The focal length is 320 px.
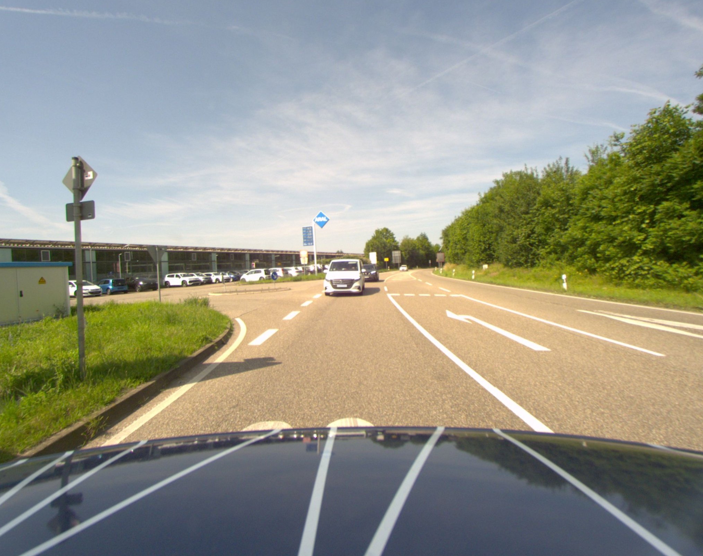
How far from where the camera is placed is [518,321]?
30.7 feet

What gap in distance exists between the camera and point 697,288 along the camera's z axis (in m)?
14.0

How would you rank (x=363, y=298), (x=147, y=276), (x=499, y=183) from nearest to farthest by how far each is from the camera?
(x=363, y=298)
(x=499, y=183)
(x=147, y=276)

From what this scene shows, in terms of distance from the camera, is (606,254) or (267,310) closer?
(267,310)

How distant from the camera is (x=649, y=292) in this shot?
46.1ft

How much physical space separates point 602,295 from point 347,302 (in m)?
12.0

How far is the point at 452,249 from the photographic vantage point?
2258 inches

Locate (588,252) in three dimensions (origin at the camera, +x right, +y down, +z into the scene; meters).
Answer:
(14.61, -1.62, 20.48)

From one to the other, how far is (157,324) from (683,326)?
45.4ft

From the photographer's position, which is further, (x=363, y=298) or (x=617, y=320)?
(x=363, y=298)

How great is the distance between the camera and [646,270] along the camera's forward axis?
52.9 ft

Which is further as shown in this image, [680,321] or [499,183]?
[499,183]

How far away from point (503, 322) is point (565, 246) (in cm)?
1959

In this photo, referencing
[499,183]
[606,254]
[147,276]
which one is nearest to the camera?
[606,254]

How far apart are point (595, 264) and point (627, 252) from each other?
2406 millimetres

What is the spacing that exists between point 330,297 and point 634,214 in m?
16.2

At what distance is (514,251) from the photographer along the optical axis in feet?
98.8

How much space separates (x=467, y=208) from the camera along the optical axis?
142ft

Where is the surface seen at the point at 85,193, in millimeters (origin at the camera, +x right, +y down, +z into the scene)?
(-3227, -1019, 3614)

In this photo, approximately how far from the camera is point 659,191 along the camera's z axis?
1530 cm

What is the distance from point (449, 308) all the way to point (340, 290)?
5203 millimetres

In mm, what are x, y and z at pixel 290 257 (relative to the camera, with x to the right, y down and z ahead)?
(-13332, -4382, 67061)

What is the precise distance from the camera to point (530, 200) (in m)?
27.0
